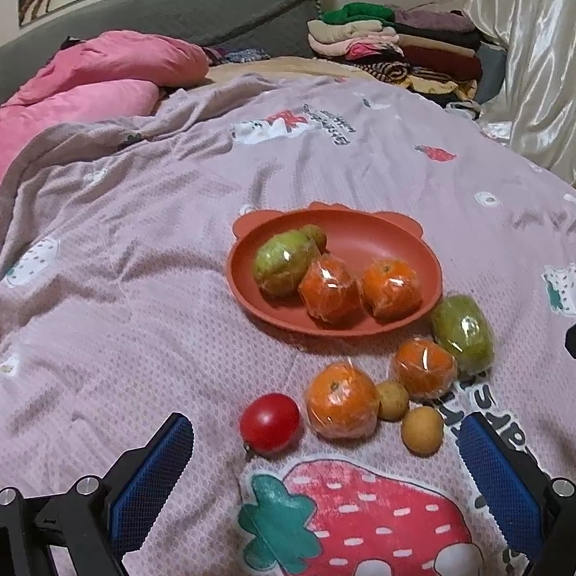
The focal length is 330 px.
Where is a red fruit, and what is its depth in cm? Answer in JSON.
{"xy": [271, 419], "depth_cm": 16.0}
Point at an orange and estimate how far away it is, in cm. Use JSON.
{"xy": [343, 400], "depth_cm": 16.2}
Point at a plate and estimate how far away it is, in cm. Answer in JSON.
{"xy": [358, 237], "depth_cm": 27.1}
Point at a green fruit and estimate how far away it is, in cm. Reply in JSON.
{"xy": [460, 327], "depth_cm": 19.3}
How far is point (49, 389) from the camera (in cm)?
15.9
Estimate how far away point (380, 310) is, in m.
0.217
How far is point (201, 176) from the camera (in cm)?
30.4
